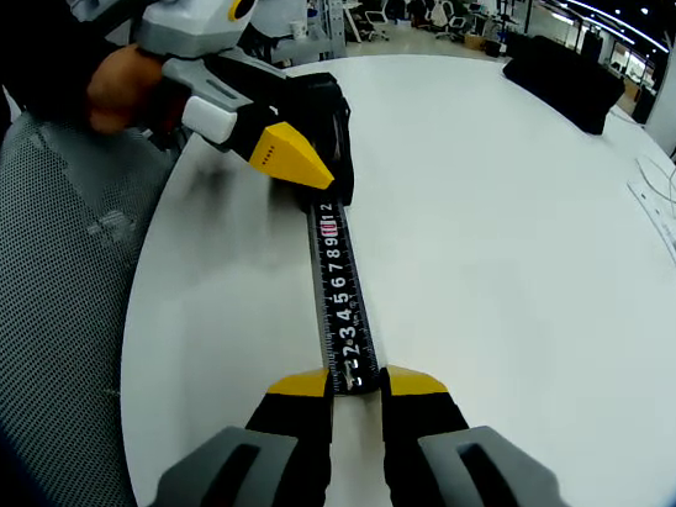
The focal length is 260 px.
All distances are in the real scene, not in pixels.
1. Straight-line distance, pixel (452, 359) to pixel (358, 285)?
3 inches
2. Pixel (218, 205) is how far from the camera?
8 inches
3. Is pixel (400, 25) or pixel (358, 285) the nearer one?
pixel (358, 285)
